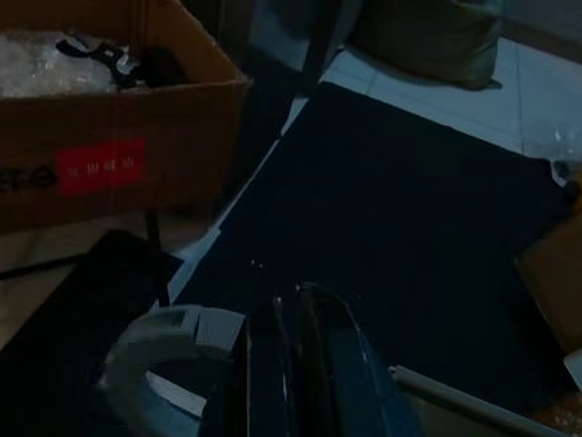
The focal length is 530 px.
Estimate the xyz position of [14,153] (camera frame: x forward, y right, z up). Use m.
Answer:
(0.485, -0.262, 0.062)

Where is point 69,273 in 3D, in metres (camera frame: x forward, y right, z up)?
(0.986, -0.427, -0.106)

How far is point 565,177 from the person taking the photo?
1585mm

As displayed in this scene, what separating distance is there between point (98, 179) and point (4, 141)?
109mm

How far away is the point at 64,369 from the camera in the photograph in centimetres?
85.0

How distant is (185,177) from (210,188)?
4.5 cm

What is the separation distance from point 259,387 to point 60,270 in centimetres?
101.8

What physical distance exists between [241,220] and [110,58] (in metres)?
0.630

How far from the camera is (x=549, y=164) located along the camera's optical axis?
5.369 feet

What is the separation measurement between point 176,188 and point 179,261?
46.5 cm

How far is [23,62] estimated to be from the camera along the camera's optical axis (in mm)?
608

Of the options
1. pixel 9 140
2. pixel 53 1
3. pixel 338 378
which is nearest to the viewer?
pixel 338 378

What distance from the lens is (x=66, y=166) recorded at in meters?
0.526

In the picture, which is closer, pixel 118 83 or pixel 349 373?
pixel 349 373

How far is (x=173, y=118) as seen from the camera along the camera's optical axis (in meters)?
0.553

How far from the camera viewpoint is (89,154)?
53.0 cm

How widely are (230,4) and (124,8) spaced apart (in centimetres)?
18.2

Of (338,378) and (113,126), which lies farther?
(113,126)

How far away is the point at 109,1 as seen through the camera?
0.728m

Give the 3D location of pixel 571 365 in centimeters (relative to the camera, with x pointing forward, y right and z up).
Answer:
(101.0, 51.8, -27.4)

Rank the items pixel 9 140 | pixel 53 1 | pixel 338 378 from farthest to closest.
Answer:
pixel 53 1 → pixel 9 140 → pixel 338 378

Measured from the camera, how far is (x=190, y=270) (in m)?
1.059

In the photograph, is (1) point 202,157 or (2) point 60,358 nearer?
(1) point 202,157
